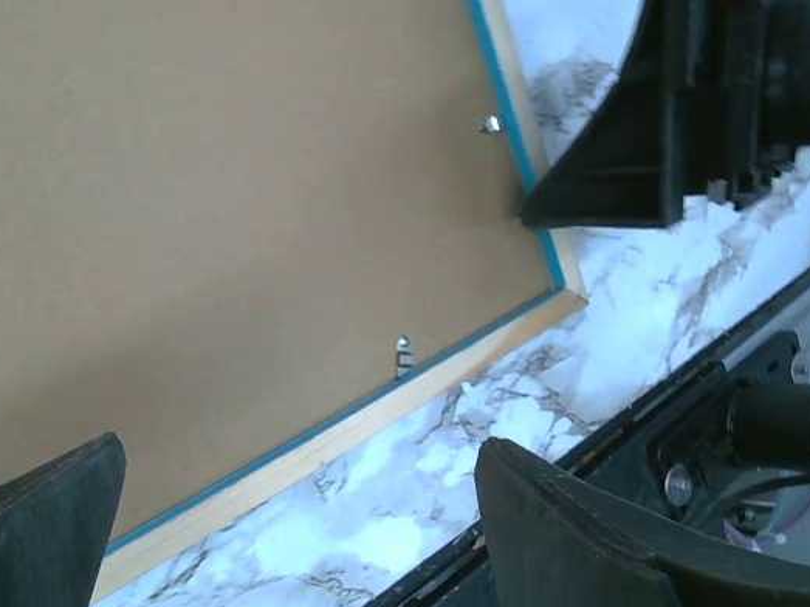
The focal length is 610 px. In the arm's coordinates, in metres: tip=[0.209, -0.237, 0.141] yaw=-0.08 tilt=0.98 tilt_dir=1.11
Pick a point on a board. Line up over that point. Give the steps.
Board: at (163, 223)
Going straight down, the gripper lands at: (175, 426)
Gap right in the picture ≈ -0.007 m
Gap up in the picture ≈ 0.083 m
Picture right, in the arm's axes = (cos(yaw), sin(yaw)) = (cos(-0.08), sin(-0.08)) = (0.997, -0.080)
Picture up, in the arm's axes = (-sin(yaw), cos(yaw)) = (0.080, 0.997)
Move = gap right × picture right + gap up × picture up = -0.007 × (0.997, -0.080) + 0.083 × (0.080, 0.997) = (0.000, 0.083) m
Target = tip + move = (0.209, -0.237) + (0.000, 0.083) = (0.209, -0.154) m
Distance to move = √(0.000² + 0.083²) = 0.083 m
Already lined up (within 0.02 m)? 0.083 ≥ 0.02, so no
